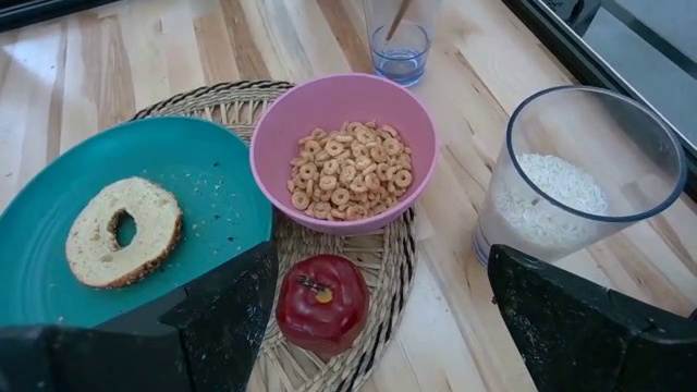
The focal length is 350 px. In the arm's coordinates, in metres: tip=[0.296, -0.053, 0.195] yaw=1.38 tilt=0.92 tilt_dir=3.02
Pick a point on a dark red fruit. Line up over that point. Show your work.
Dark red fruit: at (321, 302)
Spot straight below the gripper: (391, 355)
Gap right in the picture ≈ -0.044 m
Gap up in the picture ≈ 0.022 m
Picture right, in the arm's axes = (cos(yaw), sin(yaw)) = (cos(1.38), sin(1.38)) = (0.190, 0.982)
Picture up, in the arm's axes = (-sin(yaw), cos(yaw)) = (-0.982, 0.190)
Move = gap right · picture right + gap up · picture up = -0.044 · (0.190, 0.982) + 0.022 · (-0.982, 0.190) = (-0.030, -0.039) m
Target = tip + move = (0.296, -0.053) + (-0.030, -0.039) = (0.266, -0.092) m
Distance to move = √((-0.030)² + (-0.039)²) = 0.049 m
Lined up to begin with (within 0.02 m)? 0.049 ≥ 0.02, so no
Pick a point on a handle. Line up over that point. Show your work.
Handle: at (399, 16)
Spot straight below the gripper: (391, 355)
Gap right in the picture ≈ 0.025 m
Gap up in the picture ≈ 0.283 m
Picture right, in the arm's axes = (cos(yaw), sin(yaw)) = (cos(1.38), sin(1.38)) = (0.190, 0.982)
Picture up, in the arm's axes = (-sin(yaw), cos(yaw)) = (-0.982, 0.190)
Move = gap right · picture right + gap up · picture up = 0.025 · (0.190, 0.982) + 0.283 · (-0.982, 0.190) = (-0.273, 0.078) m
Target = tip + move = (0.296, -0.053) + (-0.273, 0.078) = (0.023, 0.025) m
Distance to move = √((-0.273)² + 0.078²) = 0.284 m
Lined up to begin with (within 0.02 m)? 0.284 ≥ 0.02, so no
